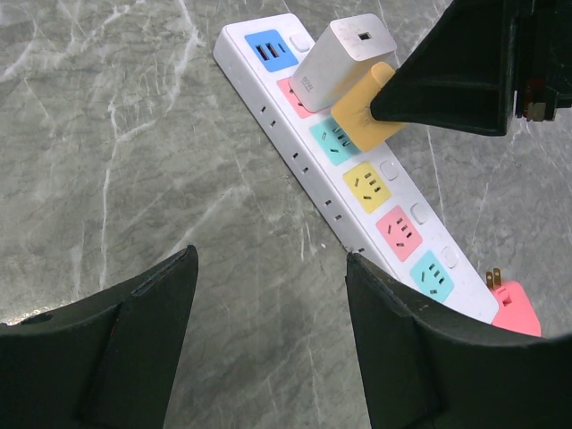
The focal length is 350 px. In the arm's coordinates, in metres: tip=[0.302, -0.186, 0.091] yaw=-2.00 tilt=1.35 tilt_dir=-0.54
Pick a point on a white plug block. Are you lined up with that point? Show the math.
White plug block: pixel (364, 194)
Spot straight below the gripper: (217, 295)
Gap right in the image ~ 0.093 m
Gap up in the image ~ 0.076 m
Image right, in the arm's axes = (cos(yaw), sin(yaw)) = (cos(-2.00), sin(-2.00)) = (-0.416, -0.909)
Image up, in the arm's axes = (-sin(yaw), cos(yaw)) = (0.909, -0.416)
Move = gap right * image right + gap up * image up = 0.093 * (-0.416, -0.909) + 0.076 * (0.909, -0.416) = (0.030, -0.116) m
Goal = tip + move = (0.302, -0.186) + (0.030, -0.116) = (0.332, -0.302) m
Length of the move = sqrt(0.030**2 + (-0.116)**2) = 0.120 m
Lined up (within 0.02 m)? 0.120 >= 0.02, so no
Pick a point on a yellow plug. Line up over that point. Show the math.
Yellow plug: pixel (366, 131)
Spot straight below the gripper: (217, 295)
Gap right in the image ~ 0.074 m
Gap up in the image ~ 0.104 m
Image right, in the arm's axes = (cos(yaw), sin(yaw)) = (cos(-2.00), sin(-2.00)) = (-0.416, -0.909)
Image up, in the arm's axes = (-sin(yaw), cos(yaw)) = (0.909, -0.416)
Move = gap right * image right + gap up * image up = 0.074 * (-0.416, -0.909) + 0.104 * (0.909, -0.416) = (0.064, -0.111) m
Goal = tip + move = (0.302, -0.186) + (0.064, -0.111) = (0.366, -0.297) m
Length of the move = sqrt(0.064**2 + (-0.111)**2) = 0.128 m
Lined up before the move (within 0.02 m)? 0.128 >= 0.02, so no
